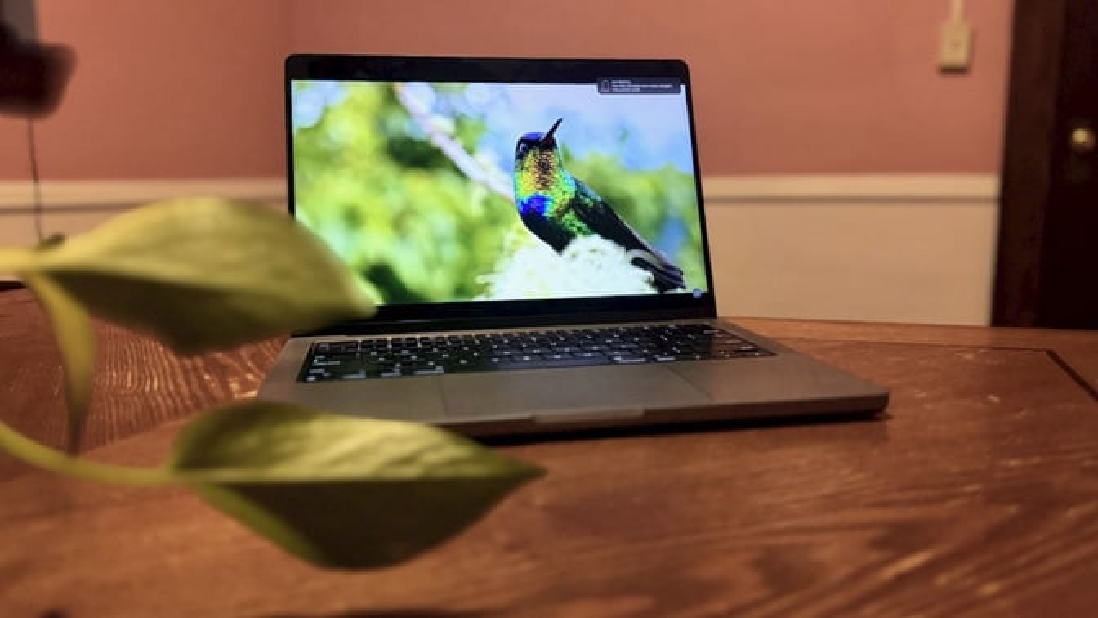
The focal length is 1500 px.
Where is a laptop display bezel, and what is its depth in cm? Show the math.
Pixel: (507, 74)
Endpoints: (294, 54), (713, 316)
Apparent size = sqrt((713 - 294)**2 + (316 - 54)**2) = 494 px
Real size ~ 30.9 cm
Distance = focal length * real size / apparent size = 1500 * 30.9 / 494 = 93.8 cm
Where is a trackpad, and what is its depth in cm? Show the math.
Pixel: (567, 391)
Endpoints: (443, 394), (705, 394)
Apparent size = 705 - 443 = 262 px
Real size ~ 13.1 cm
Distance = focal length * real size / apparent size = 1500 * 13.1 / 262 = 75.0 cm
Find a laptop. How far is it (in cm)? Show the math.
Pixel: (525, 252)
Endpoints: (290, 139), (878, 409)
Apparent size = sqrt((878 - 290)**2 + (409 - 139)**2) = 647 px
Real size ~ 40.2 cm
Distance = focal length * real size / apparent size = 1500 * 40.2 / 647 = 93.2 cm
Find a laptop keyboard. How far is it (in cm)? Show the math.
Pixel: (522, 350)
Endpoints: (306, 360), (767, 350)
Apparent size = sqrt((767 - 306)**2 + (360 - 350)**2) = 461 px
Real size ~ 25.9 cm
Distance = focal length * real size / apparent size = 1500 * 25.9 / 461 = 84.3 cm
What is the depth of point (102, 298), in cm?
50.7
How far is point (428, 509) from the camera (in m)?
0.525
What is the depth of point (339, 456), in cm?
52.0
